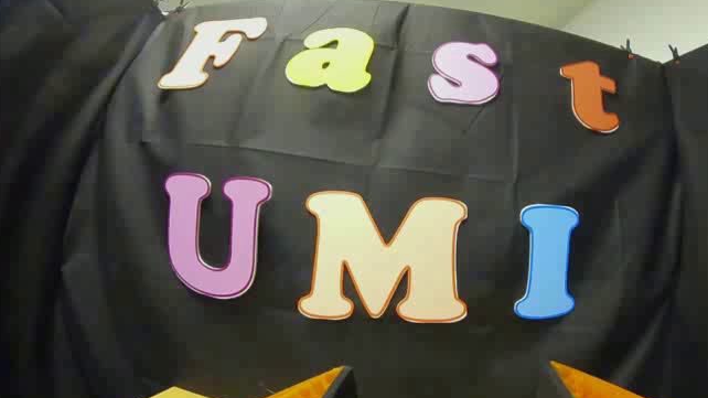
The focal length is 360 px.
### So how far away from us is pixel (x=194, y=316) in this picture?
approx. 0.745 meters

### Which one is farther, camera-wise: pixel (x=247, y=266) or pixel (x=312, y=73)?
pixel (x=312, y=73)

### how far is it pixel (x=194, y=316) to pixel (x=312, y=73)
approx. 0.734 meters

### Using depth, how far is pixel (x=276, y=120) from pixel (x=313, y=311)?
approx. 0.501 meters

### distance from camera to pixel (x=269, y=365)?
approx. 0.702 meters

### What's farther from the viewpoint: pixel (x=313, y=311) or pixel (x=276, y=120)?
pixel (x=276, y=120)

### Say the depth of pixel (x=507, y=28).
approx. 0.873 meters

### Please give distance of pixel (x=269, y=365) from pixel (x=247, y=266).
approx. 0.256 meters

